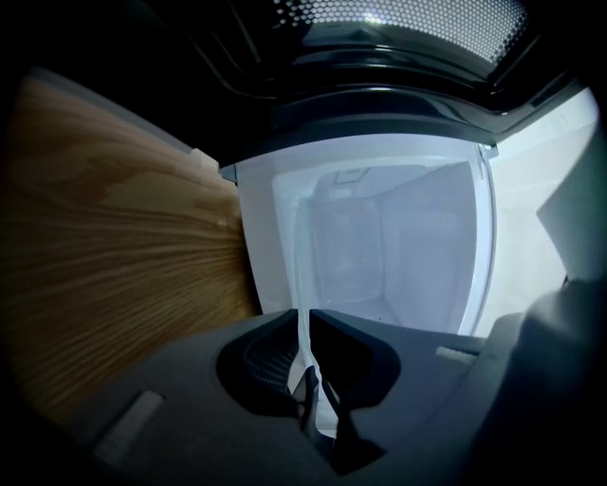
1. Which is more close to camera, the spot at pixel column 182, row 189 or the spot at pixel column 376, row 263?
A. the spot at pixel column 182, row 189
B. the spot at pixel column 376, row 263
A. the spot at pixel column 182, row 189
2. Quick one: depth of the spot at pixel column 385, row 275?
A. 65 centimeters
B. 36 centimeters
B. 36 centimeters
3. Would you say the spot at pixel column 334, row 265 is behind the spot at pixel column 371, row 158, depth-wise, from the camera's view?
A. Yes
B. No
A. Yes
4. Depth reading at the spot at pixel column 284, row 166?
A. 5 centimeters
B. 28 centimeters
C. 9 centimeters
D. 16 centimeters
C. 9 centimeters
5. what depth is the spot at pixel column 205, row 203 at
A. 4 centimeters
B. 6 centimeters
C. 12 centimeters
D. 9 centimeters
D. 9 centimeters
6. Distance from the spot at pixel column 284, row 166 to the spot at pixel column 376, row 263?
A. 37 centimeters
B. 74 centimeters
A. 37 centimeters
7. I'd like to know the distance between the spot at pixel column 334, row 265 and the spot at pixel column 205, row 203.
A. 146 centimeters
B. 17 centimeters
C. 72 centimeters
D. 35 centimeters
D. 35 centimeters
